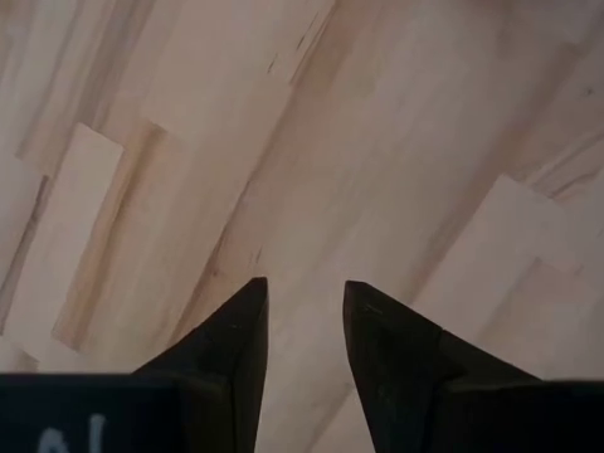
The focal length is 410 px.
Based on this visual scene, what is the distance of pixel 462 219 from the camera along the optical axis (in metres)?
0.267

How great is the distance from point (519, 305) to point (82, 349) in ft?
1.085

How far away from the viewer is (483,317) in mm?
278

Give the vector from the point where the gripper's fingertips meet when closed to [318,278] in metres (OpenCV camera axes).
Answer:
(0.009, 0.016, 0.177)

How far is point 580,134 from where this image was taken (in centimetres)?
25.0

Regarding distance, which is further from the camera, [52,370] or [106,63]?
[52,370]

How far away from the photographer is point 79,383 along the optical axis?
1.31 inches

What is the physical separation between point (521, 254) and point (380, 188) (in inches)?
3.87

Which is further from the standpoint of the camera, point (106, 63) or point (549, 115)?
point (106, 63)

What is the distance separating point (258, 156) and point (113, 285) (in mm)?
153

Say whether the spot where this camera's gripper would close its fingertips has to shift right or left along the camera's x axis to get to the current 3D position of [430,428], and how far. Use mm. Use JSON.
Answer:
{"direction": "right", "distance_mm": 17}

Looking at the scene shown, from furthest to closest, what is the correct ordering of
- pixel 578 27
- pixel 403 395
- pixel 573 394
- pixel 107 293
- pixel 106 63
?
pixel 107 293 → pixel 106 63 → pixel 578 27 → pixel 403 395 → pixel 573 394

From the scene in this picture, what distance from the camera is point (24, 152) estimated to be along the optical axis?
0.296m

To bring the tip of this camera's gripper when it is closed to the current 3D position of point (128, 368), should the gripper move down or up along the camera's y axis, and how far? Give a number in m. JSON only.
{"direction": "down", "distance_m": 0.095}

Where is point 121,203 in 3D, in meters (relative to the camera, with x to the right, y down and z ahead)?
(-0.134, -0.017, 0.294)

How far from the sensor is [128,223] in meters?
0.296

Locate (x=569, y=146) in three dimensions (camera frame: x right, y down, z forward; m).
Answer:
(0.158, -0.047, 0.251)

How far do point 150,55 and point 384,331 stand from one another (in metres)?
0.264

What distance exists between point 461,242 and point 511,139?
0.227 ft

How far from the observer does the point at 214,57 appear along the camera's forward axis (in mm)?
266

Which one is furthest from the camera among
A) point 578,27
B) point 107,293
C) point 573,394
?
point 107,293

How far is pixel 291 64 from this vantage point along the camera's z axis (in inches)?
10.29

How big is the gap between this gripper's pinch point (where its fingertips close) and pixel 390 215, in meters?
0.174

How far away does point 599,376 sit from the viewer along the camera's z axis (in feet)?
0.906

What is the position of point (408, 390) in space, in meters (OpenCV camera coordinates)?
(0.018, 0.028, 0.070)

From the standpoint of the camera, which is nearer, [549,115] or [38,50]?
[549,115]

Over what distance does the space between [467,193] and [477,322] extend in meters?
0.088
